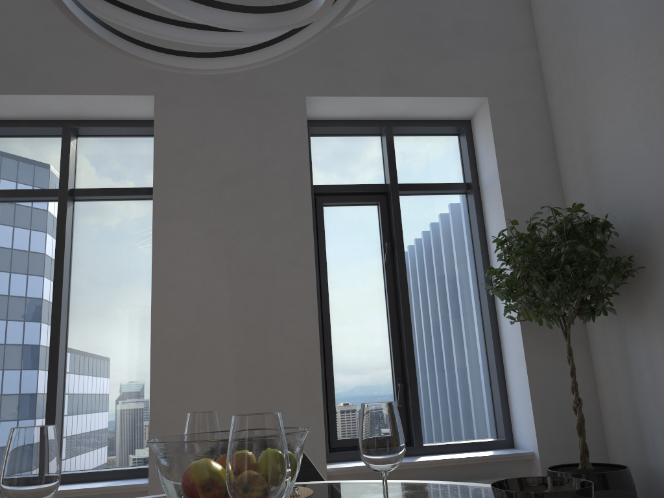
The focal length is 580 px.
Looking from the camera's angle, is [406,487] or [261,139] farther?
[261,139]

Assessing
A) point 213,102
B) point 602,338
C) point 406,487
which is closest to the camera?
point 406,487

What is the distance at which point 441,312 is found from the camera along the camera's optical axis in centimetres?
413

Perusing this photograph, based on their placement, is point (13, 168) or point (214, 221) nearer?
point (214, 221)

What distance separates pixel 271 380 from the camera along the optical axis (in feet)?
11.2

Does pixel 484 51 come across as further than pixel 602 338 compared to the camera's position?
Yes

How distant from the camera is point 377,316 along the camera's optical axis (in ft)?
13.3

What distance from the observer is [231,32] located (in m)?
1.73

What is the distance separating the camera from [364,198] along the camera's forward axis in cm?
424

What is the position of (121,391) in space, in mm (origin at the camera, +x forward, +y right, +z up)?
(3738, -1368, -925)

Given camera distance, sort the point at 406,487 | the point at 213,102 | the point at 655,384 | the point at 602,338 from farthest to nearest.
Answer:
the point at 213,102 > the point at 602,338 > the point at 655,384 > the point at 406,487

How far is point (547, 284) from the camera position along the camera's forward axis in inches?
122

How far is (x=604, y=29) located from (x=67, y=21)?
135 inches

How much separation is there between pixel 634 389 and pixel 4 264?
402 cm

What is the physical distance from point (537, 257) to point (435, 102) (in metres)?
1.51

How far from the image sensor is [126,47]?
1422 mm

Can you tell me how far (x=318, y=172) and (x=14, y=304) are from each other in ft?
7.40

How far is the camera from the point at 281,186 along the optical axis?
3.73 meters

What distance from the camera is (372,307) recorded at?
4082 millimetres

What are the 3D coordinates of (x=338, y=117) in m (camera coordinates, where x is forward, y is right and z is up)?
(4.25, 0.05, 0.97)

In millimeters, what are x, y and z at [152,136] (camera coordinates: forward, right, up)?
(4204, -1311, 823)

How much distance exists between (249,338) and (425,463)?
1304 millimetres

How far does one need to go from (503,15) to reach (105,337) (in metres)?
3.66
